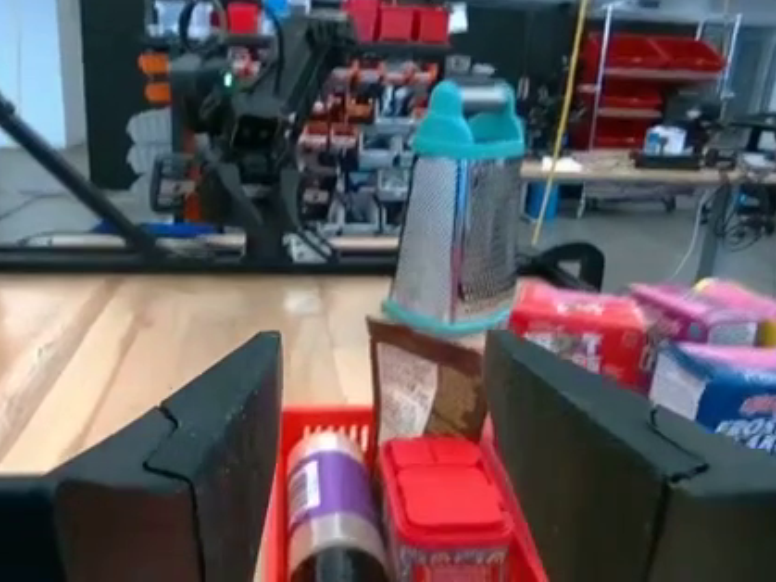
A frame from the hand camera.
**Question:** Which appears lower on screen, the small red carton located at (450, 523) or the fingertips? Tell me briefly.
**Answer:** The small red carton located at (450, 523) is lower in the image.

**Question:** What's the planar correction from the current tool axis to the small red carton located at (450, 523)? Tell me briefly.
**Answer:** Move 39 millimetres to the right and 125 millimetres down.

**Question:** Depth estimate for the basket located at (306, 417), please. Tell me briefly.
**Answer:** Somewhere near 357 millimetres.

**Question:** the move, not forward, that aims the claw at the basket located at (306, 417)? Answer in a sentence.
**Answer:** Move the gripper 20 millimetres to the left and 162 millimetres down.

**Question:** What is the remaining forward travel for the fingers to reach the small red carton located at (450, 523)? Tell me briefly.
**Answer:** About 84 millimetres along the axis.

